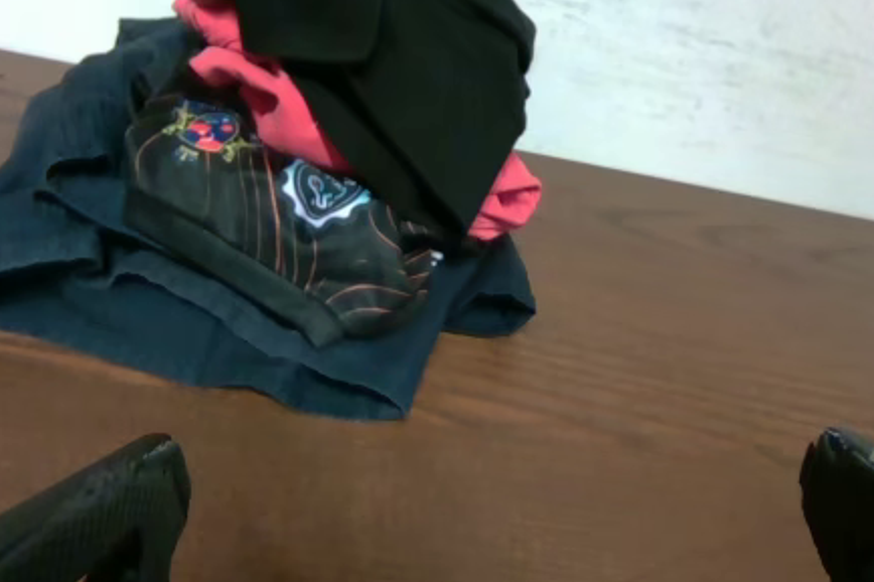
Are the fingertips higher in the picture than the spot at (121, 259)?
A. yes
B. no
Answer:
B. no
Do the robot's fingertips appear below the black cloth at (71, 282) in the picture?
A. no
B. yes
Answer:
B. yes
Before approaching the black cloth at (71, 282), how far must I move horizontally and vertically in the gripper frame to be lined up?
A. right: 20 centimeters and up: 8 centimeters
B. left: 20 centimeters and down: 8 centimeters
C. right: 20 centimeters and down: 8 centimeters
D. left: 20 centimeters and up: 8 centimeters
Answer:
B. left: 20 centimeters and down: 8 centimeters
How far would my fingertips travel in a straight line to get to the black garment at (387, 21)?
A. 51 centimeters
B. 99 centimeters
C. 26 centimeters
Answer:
C. 26 centimeters
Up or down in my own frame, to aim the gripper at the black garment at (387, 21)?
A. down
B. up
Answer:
B. up
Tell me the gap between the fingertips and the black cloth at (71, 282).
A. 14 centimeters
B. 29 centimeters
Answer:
B. 29 centimeters
